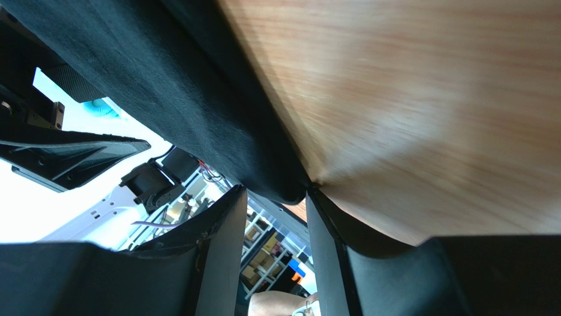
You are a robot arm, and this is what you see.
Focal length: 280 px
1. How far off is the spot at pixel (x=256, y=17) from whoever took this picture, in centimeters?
6.4 centimeters.
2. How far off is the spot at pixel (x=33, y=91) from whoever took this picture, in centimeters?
25.1 centimeters.
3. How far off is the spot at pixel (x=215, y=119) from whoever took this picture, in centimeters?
10.2 centimeters.
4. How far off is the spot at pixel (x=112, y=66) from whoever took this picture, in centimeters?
12.0 centimeters.
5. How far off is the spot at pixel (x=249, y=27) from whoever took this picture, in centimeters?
6.9 centimeters.
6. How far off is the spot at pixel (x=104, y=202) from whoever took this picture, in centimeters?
48.8 centimeters.
